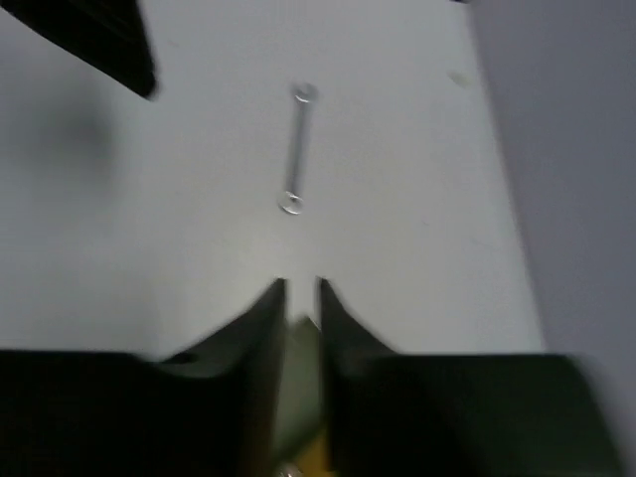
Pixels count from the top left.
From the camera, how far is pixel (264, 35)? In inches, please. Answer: Approx. 21.1 inches.
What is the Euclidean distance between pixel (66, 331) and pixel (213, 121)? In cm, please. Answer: Approx. 28.8 centimetres.
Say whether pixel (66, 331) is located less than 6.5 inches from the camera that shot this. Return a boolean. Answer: False
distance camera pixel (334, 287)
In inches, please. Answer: Approx. 19.1 inches.
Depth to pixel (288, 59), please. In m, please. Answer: Approx. 0.538 metres.
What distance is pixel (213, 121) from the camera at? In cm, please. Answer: Approx. 48.5 centimetres.
